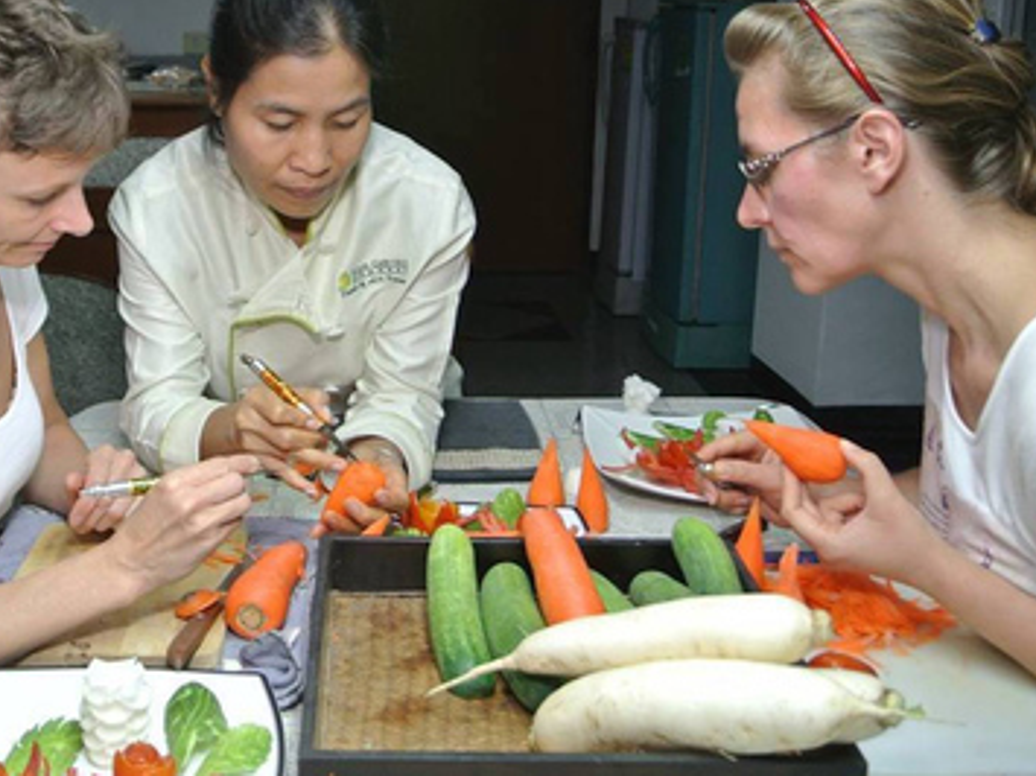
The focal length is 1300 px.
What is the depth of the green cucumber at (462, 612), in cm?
123.2
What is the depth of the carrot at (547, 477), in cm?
174.3
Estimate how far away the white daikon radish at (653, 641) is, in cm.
109.7
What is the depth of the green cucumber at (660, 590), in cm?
128.2
